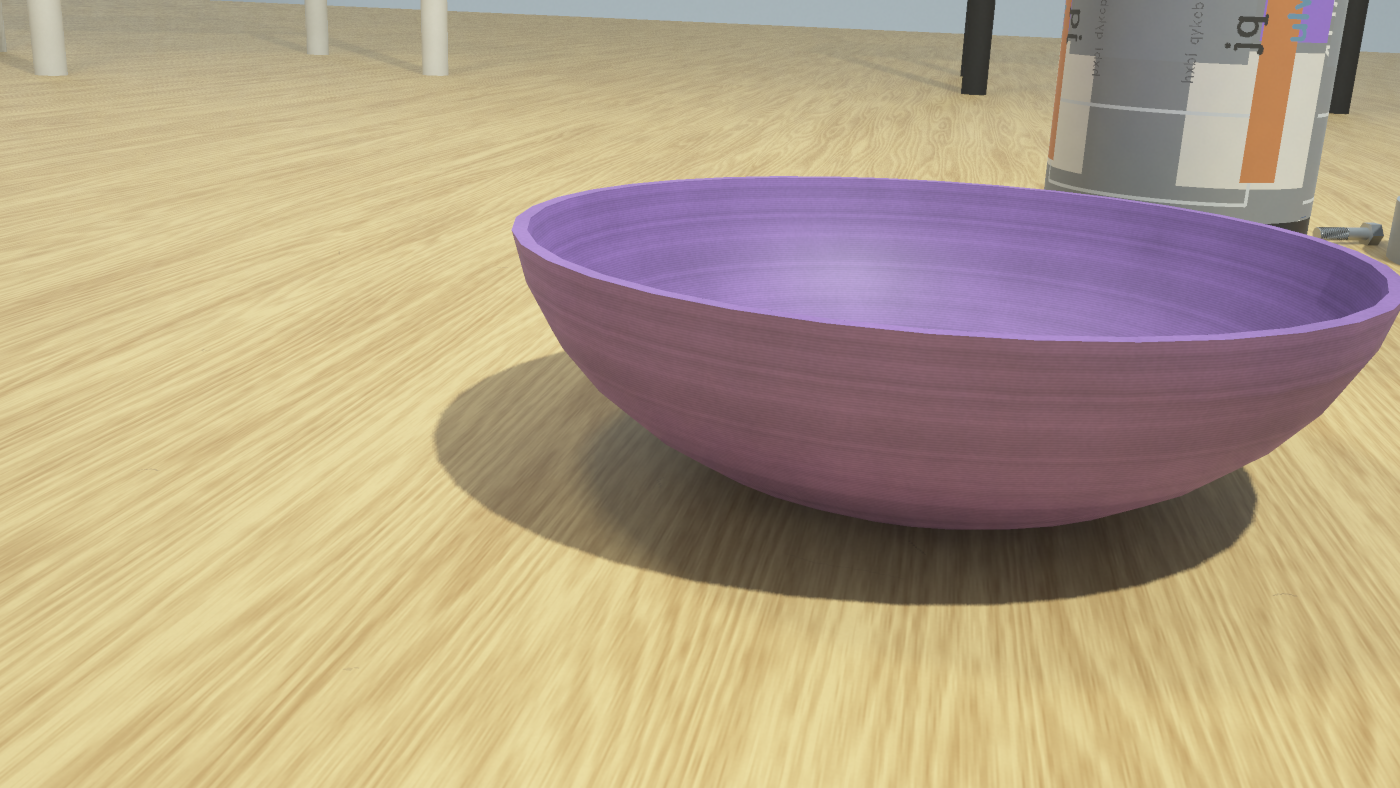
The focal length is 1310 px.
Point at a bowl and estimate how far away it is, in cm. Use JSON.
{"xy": [951, 390], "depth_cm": 19.1}
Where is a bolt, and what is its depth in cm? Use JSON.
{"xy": [1361, 234], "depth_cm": 57.6}
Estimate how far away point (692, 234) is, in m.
0.33
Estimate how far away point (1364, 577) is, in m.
0.23
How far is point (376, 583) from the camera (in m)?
0.21
